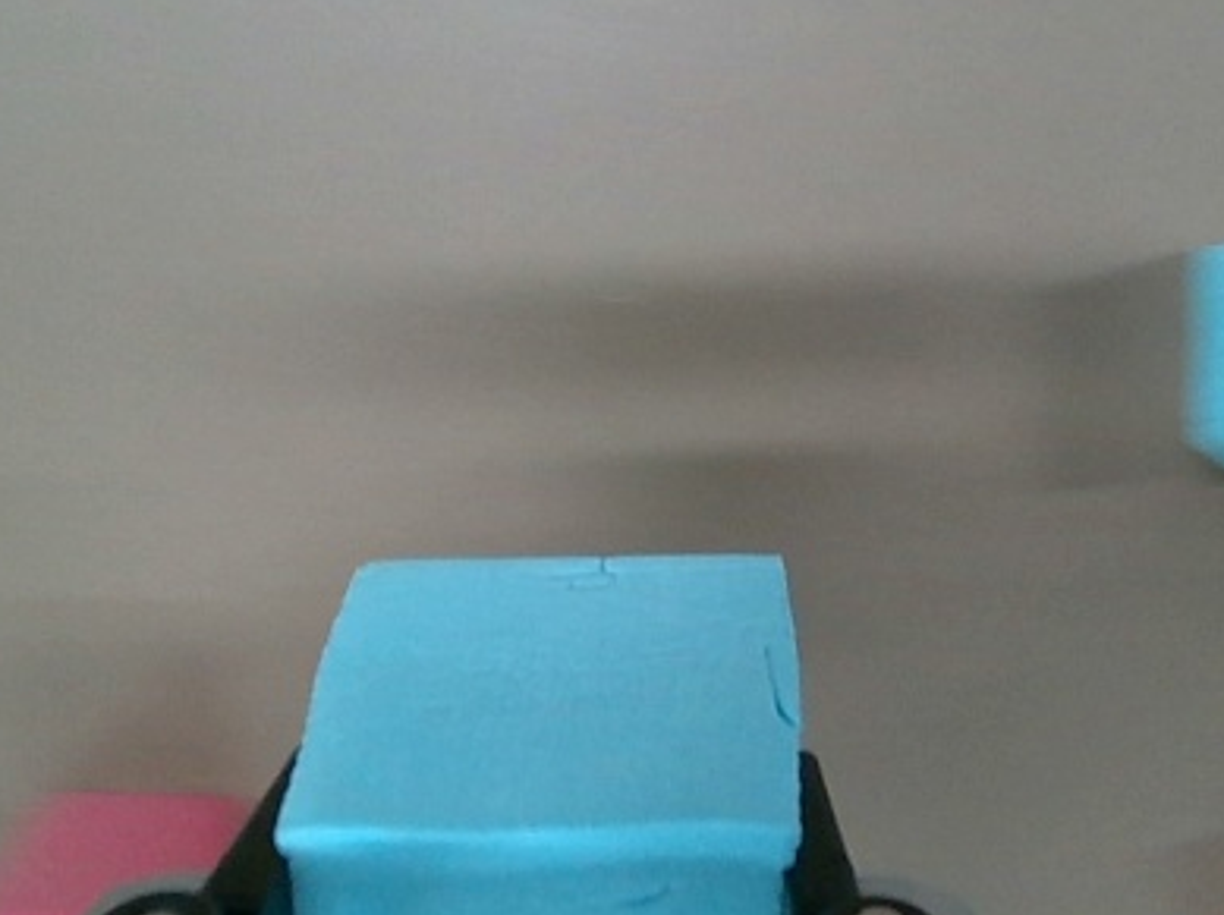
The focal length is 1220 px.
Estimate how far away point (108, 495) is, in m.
0.365
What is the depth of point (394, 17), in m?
0.333
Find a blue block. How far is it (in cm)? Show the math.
Location: (539, 828)
Endpoints: (278, 825), (797, 825)
Apparent span = 797 - 278 = 519 px
Real span ≈ 5.6 cm
Depth = focal length × real span / apparent span = 1220 × 5.6 / 519 = 13.2 cm
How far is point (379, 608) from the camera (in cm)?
16.9
